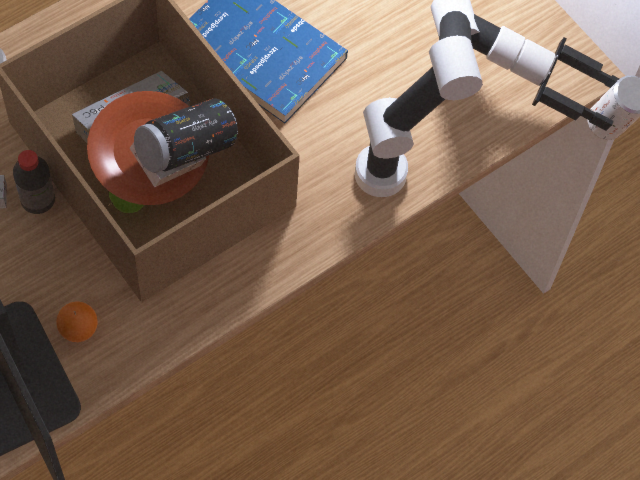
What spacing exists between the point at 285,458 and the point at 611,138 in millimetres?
1085

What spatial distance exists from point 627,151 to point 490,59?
3.965ft

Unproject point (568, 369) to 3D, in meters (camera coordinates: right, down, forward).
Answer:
(0.540, 0.282, 3.367)

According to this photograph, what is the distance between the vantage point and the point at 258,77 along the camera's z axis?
2603mm

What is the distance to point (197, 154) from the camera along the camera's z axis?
2376mm

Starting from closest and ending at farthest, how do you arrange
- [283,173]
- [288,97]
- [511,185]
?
1. [283,173]
2. [288,97]
3. [511,185]

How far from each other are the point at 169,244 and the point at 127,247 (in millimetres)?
68

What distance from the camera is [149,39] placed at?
2.630 meters

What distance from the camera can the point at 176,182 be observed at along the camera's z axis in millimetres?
2459

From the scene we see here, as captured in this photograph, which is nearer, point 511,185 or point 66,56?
point 66,56

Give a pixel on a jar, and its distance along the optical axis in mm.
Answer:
(185, 135), 2349 mm

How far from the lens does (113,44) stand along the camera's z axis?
101.25 inches

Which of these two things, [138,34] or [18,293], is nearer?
[18,293]

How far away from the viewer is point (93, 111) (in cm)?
251.8

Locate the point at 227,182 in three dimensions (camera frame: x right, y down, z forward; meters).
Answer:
(-0.152, -0.094, 2.538)

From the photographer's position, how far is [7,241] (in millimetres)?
2475

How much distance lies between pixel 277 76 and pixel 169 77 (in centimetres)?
18.2

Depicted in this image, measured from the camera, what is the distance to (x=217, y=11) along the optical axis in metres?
2.659

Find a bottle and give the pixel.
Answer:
(33, 183)
